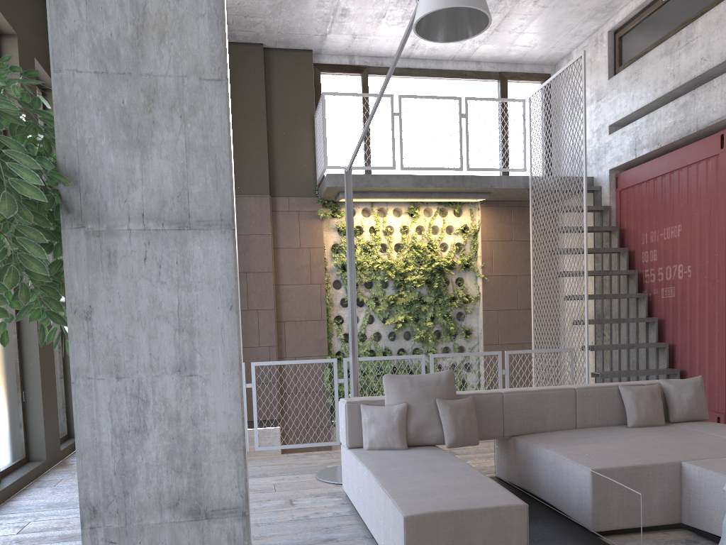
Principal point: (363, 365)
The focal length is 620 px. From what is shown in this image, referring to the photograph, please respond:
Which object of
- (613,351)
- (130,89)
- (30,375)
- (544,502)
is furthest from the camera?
(613,351)

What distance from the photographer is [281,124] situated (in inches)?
333

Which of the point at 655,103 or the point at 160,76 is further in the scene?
the point at 655,103

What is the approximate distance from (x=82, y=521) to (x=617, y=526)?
10.7 feet

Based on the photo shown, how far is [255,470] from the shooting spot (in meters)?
5.98

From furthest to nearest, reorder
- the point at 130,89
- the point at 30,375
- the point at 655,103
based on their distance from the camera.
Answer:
the point at 655,103, the point at 30,375, the point at 130,89

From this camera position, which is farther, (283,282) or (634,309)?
(283,282)

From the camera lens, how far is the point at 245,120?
27.1ft

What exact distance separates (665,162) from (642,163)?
680 millimetres

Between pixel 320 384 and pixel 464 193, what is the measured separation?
326 centimetres

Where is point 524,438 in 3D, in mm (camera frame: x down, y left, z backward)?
(553, -1228, -4734)

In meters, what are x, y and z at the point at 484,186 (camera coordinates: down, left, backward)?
(-2.35, -1.59, -8.15)

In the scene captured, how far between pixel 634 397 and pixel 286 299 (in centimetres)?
501

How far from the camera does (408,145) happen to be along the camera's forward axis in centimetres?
896

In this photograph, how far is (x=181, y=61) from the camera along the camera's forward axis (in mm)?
1506

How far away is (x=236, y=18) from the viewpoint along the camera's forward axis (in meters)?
7.55

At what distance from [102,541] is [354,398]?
3368 mm

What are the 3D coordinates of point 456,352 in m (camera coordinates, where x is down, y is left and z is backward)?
(-0.21, -1.37, -9.17)

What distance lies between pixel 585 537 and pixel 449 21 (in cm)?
308

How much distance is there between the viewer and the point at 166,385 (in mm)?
1542

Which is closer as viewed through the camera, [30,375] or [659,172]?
[30,375]

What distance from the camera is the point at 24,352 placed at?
618cm

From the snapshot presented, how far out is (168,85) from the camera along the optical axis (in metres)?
1.50
